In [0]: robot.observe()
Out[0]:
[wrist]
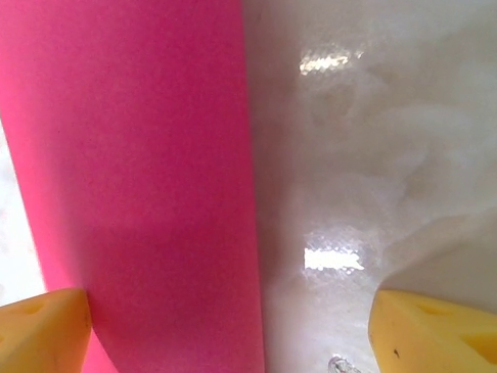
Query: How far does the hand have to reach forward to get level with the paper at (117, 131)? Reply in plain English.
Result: 0.009 m ahead.
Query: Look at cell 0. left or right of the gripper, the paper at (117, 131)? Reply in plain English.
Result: The paper at (117, 131)? left.
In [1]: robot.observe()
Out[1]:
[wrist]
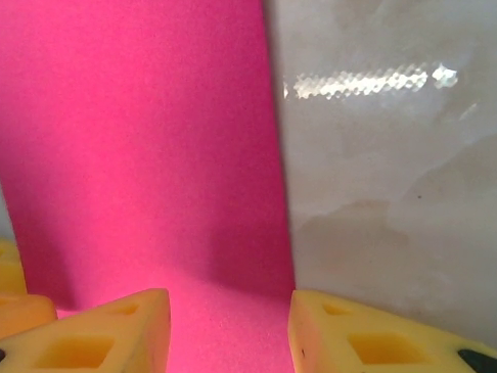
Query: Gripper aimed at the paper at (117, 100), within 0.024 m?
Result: No.
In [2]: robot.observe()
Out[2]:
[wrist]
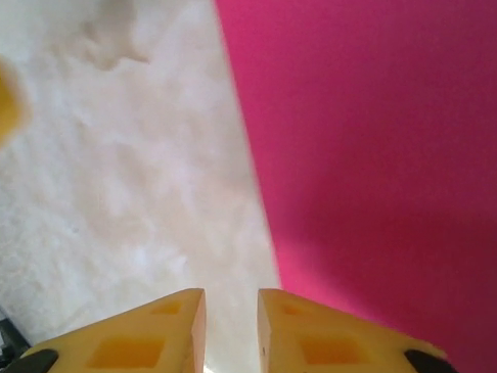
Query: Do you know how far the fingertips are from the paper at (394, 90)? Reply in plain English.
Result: The paper at (394, 90) is 0.059 m away.
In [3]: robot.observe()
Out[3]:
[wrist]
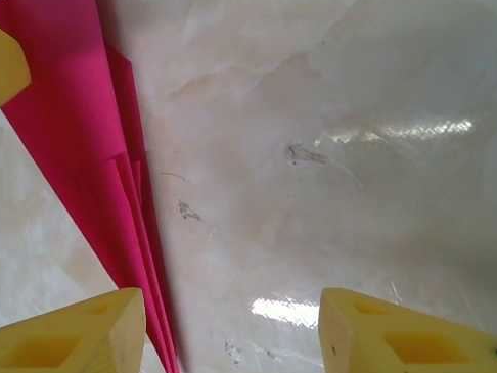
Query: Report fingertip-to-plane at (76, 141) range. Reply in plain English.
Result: roughly 0.110 m
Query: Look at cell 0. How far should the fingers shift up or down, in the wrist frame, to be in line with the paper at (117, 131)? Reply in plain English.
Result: Estimate: 0.041 m up.
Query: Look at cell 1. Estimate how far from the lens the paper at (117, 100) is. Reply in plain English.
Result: Its depth is about 0.107 m.
